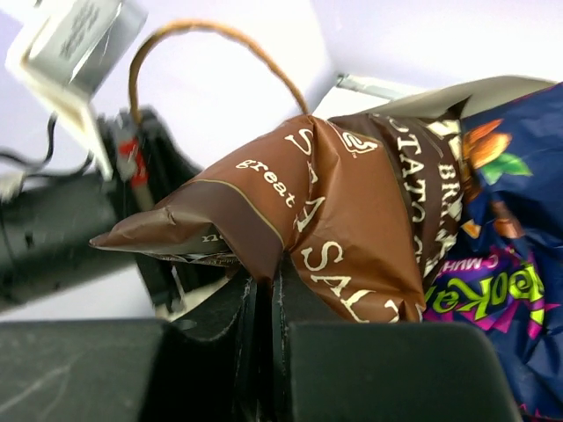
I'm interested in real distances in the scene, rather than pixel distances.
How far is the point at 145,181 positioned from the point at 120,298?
473 mm

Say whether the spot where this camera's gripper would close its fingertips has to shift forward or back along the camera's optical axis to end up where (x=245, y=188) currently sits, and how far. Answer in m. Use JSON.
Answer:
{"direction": "back", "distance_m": 0.031}

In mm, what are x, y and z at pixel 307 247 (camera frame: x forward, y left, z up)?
(134, -9, -13)

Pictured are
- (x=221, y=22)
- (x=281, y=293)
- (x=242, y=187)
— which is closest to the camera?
(x=281, y=293)

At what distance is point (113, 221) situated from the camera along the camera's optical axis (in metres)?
0.162

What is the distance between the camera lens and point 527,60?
0.430m

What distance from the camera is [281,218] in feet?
0.400

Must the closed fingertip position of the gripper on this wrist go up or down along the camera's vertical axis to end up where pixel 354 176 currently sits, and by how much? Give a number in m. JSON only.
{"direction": "up", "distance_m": 0.035}

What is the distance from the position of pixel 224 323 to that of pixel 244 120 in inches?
21.47

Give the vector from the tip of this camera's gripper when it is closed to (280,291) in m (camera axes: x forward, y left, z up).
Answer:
(-0.052, -0.004, -0.003)

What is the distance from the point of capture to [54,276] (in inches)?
6.40

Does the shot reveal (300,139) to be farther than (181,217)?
Yes

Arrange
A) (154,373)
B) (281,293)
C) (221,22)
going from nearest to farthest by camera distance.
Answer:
(154,373) → (281,293) → (221,22)

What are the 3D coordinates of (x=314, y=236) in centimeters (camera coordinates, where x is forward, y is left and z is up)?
(13.5, -1.2, -0.9)

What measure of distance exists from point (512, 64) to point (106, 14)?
0.499 metres

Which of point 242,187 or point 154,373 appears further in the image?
point 242,187

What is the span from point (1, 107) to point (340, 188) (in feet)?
1.262

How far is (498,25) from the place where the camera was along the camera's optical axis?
1.361ft

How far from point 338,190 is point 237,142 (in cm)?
47.5

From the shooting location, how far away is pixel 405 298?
144 millimetres

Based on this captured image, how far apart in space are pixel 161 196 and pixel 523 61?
48.6cm

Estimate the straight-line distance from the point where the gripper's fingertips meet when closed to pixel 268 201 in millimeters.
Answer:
37

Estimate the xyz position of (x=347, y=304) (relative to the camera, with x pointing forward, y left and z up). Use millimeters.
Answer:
(132, -25, -35)

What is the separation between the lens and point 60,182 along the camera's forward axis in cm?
16.5

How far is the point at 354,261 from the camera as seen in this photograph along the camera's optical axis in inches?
5.49

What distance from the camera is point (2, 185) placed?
0.524 ft

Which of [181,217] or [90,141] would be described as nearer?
[181,217]
